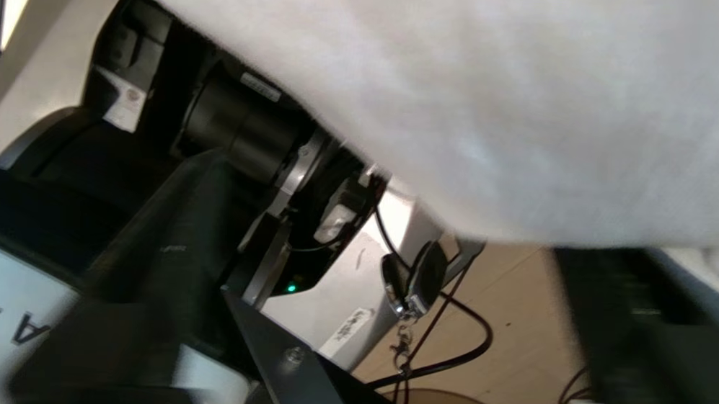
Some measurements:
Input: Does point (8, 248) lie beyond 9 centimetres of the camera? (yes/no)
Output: yes
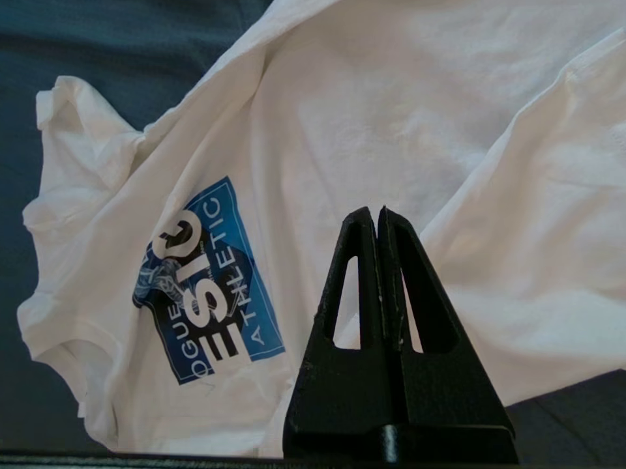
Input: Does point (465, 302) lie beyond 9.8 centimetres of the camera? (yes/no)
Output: yes
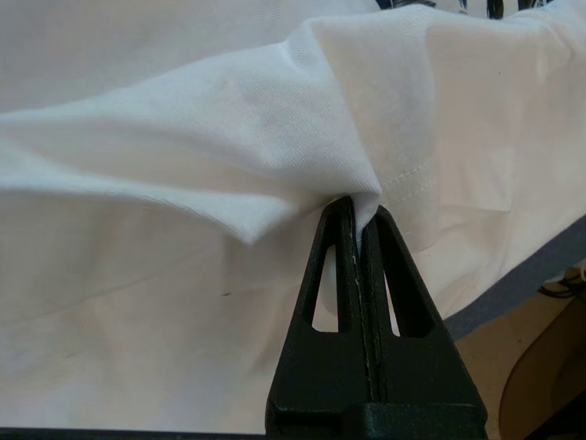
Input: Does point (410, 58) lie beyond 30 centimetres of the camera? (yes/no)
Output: no
